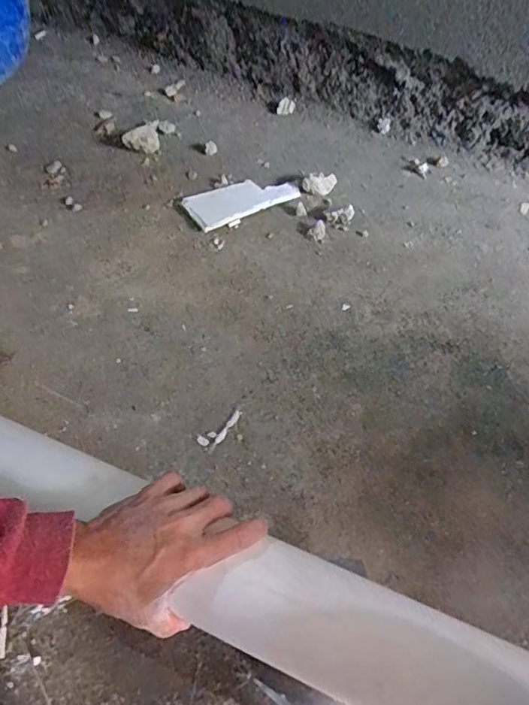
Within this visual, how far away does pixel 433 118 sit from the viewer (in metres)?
1.160

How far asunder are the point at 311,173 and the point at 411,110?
350 millimetres

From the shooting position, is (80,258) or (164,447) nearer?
(164,447)

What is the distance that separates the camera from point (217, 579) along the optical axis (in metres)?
0.392

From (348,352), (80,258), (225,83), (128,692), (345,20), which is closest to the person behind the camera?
(128,692)

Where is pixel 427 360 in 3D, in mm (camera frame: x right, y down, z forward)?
(248, 12, 768)

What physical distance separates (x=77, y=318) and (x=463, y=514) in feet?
2.038

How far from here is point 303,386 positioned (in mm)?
730

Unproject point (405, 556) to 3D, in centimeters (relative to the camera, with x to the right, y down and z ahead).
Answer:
(16.2, 23.4, 58.0)

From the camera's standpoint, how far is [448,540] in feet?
1.952

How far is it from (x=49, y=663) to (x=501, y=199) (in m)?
1.091

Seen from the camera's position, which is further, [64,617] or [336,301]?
[336,301]

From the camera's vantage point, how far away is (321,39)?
1.162 m

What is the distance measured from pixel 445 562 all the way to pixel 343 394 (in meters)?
0.250

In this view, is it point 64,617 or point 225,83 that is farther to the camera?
point 225,83

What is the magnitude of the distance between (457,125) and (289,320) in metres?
0.697

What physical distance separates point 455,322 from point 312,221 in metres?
0.325

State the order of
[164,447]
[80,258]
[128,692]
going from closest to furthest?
[128,692] < [164,447] < [80,258]

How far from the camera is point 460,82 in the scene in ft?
3.590

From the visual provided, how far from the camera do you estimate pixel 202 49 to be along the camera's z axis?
4.233 ft

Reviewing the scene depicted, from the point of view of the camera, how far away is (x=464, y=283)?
87.3cm

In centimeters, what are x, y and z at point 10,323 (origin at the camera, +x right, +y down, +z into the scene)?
(-42.2, -4.8, 83.9)

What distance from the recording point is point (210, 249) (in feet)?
2.998
